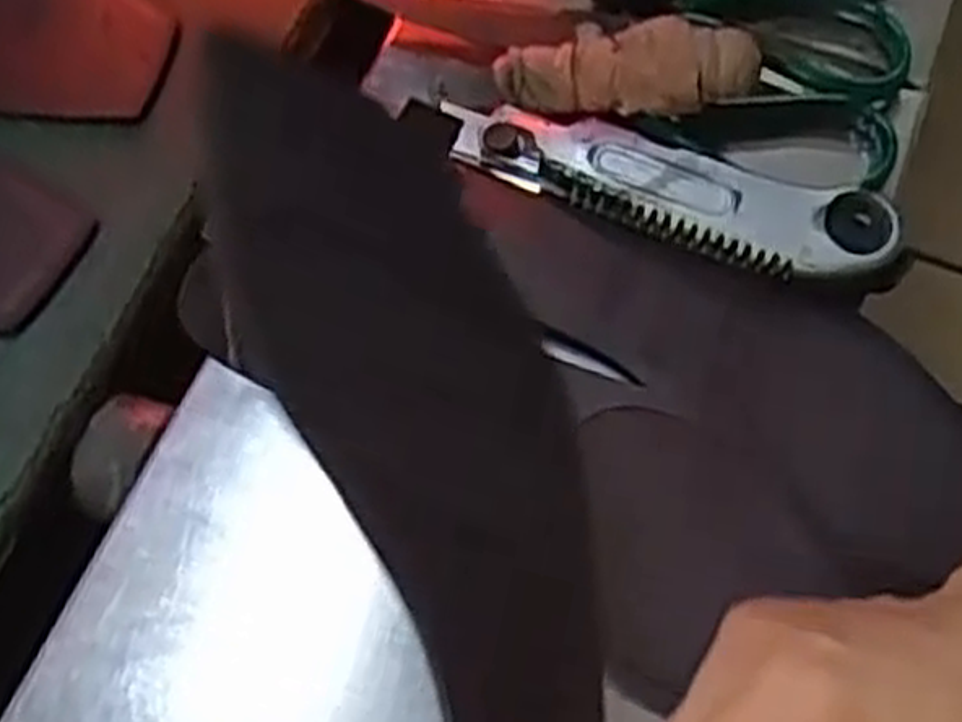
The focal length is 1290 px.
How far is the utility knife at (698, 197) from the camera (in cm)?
45.1
